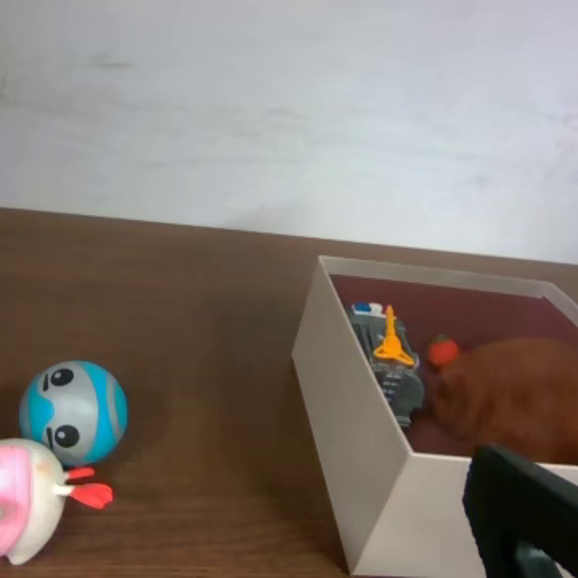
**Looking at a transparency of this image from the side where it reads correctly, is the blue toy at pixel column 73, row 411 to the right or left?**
left

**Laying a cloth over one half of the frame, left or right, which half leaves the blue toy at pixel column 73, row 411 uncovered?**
right

